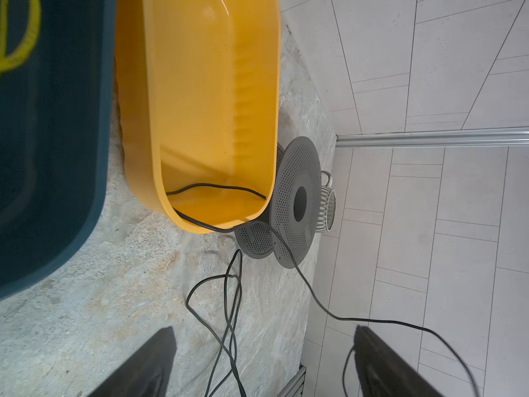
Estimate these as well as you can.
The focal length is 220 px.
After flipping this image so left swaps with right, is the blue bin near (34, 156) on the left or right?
right
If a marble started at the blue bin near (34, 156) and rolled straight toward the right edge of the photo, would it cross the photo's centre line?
yes
